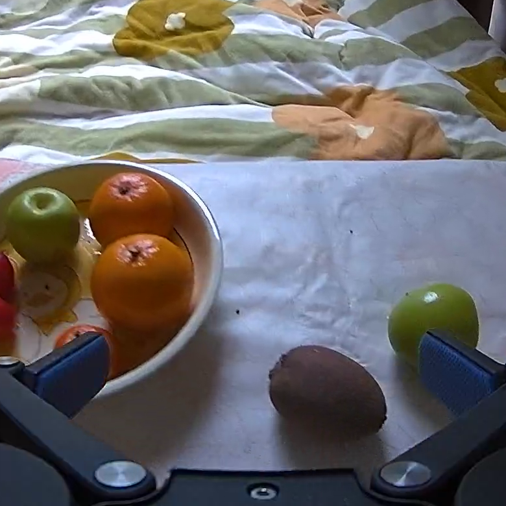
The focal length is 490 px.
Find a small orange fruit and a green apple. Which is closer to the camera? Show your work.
Small orange fruit: at (128, 204), depth ≈ 30.8 cm
Green apple: at (441, 307), depth ≈ 26.4 cm
Compare the depths: 26.4 < 30.8
Closer: green apple
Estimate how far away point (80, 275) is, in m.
0.317
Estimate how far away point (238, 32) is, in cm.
87.8
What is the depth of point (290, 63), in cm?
84.5
